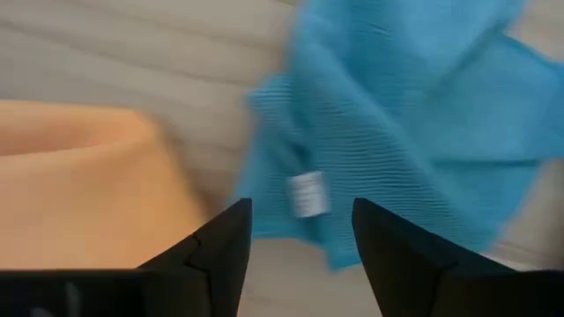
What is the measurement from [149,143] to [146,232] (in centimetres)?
5.0

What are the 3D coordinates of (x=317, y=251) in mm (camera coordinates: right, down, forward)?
(24, 58, 181)

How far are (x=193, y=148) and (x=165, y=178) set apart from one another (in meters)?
0.024

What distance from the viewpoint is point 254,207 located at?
169 mm

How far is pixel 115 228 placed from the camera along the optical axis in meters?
0.154

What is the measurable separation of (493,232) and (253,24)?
19.7 centimetres

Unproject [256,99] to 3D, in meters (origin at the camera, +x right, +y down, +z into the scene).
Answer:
(-0.013, -0.035, 0.162)

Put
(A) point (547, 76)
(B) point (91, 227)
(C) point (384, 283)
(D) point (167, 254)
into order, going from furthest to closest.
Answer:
(A) point (547, 76)
(B) point (91, 227)
(C) point (384, 283)
(D) point (167, 254)

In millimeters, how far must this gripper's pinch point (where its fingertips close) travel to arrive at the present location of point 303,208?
54

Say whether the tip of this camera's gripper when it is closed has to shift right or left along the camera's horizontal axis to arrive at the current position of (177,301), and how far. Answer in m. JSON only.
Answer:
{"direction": "left", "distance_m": 0.028}

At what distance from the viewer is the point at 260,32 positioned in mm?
174

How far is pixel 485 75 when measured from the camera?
176 mm

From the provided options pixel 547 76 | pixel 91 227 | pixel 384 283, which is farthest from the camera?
pixel 547 76

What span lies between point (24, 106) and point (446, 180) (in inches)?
9.86

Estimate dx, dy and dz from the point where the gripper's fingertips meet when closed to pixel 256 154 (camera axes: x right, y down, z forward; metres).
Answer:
(-0.024, -0.022, 0.060)

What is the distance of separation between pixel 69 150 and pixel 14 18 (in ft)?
0.297

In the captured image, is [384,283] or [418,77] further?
[418,77]

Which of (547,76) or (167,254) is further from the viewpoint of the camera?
(547,76)

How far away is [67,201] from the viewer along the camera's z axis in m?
0.149

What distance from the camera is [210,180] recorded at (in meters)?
0.174

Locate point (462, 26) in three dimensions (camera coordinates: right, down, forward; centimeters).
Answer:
(11.1, -8.1, 17.2)

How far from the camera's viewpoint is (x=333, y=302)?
182mm

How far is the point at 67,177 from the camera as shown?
0.147 meters

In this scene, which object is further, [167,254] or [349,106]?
[349,106]

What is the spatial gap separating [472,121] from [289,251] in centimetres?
14.0

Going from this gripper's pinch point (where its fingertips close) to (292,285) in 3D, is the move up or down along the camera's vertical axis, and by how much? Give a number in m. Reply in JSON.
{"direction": "down", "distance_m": 0.061}

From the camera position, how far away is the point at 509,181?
178 mm
